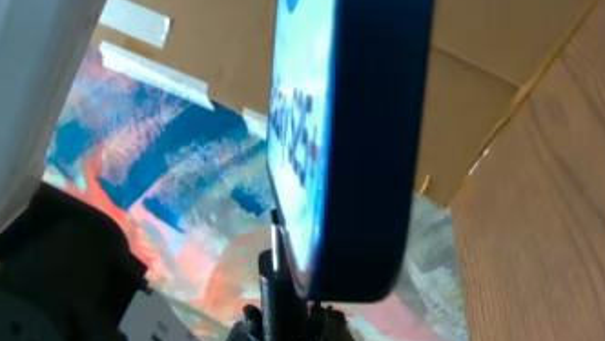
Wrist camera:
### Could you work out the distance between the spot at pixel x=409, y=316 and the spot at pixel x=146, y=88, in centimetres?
about 60.4 centimetres

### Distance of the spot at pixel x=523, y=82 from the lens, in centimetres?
about 80.5 centimetres

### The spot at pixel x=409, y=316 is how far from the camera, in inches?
about 42.3 inches

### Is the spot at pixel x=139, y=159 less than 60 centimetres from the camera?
no

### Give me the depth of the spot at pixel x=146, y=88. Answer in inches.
about 36.2 inches

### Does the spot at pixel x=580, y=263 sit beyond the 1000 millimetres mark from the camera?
no

